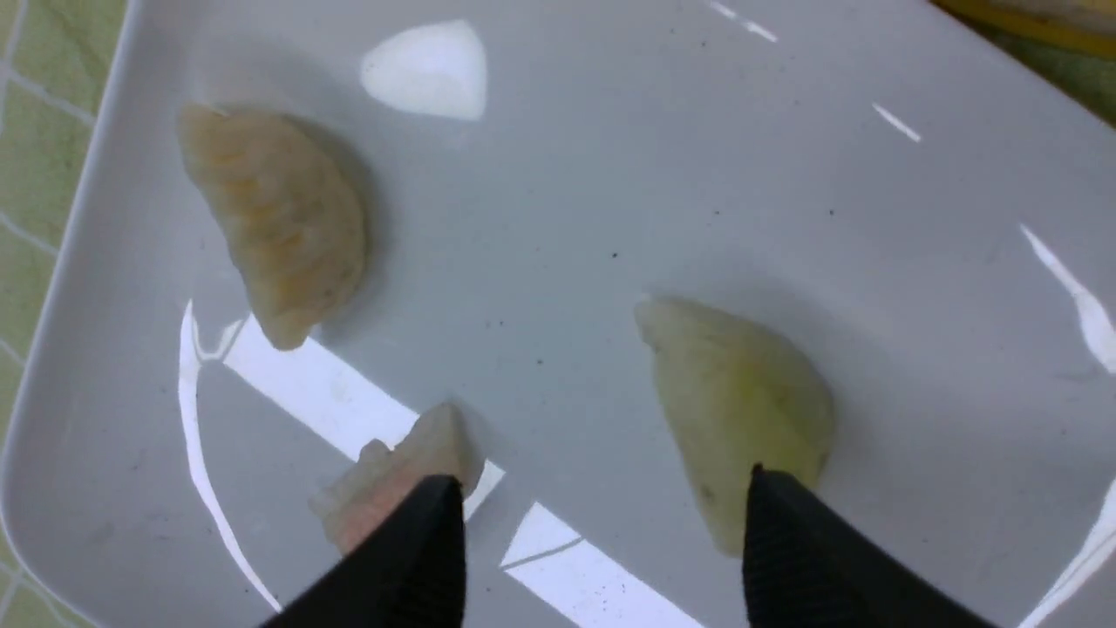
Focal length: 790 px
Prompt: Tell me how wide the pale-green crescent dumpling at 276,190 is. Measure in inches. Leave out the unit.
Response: 1.1

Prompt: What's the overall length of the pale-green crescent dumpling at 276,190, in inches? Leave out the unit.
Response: 1.9

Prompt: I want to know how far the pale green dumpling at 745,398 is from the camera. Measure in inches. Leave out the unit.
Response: 6.3

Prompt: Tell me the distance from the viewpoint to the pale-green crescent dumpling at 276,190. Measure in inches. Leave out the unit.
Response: 6.8

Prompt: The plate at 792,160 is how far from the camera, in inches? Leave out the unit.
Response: 5.9

